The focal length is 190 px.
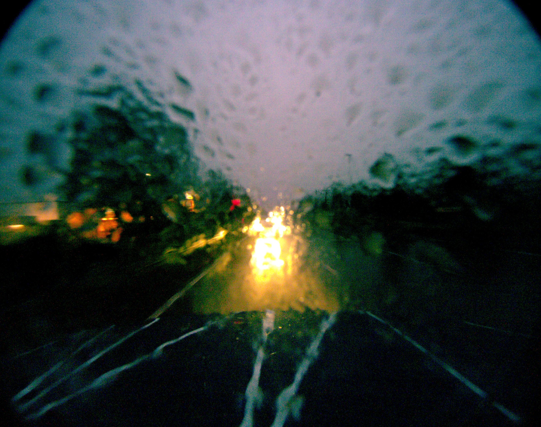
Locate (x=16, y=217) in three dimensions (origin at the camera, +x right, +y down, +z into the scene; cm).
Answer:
(-4190, 40, 3123)

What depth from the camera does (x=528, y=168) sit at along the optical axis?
110ft

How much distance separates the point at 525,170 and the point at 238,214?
51.4 metres

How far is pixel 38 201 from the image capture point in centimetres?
3757

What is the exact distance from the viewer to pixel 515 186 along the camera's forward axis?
3492cm

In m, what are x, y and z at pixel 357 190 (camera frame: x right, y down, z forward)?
(35.47, -10.48, 78.43)

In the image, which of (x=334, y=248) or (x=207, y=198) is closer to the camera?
(x=334, y=248)

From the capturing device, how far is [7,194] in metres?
37.0

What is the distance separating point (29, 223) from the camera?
33057mm

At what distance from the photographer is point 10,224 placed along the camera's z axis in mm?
30421

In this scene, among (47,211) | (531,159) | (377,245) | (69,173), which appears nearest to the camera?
(69,173)

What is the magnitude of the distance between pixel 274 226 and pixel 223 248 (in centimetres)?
664

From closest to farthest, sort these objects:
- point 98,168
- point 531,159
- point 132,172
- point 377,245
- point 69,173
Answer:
point 132,172
point 69,173
point 98,168
point 377,245
point 531,159

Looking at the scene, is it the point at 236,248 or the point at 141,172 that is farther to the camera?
the point at 236,248

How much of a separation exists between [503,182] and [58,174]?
190 ft

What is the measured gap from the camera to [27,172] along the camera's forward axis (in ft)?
23.0

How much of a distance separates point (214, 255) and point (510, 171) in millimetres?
59158

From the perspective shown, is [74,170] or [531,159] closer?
[74,170]

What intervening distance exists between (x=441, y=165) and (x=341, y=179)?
1614cm

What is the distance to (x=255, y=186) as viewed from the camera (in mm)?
17489

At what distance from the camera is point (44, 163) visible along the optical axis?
6.26m

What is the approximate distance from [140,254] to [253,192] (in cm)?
1197

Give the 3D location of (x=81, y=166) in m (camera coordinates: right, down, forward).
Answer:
(-7.13, -1.84, 7.12)
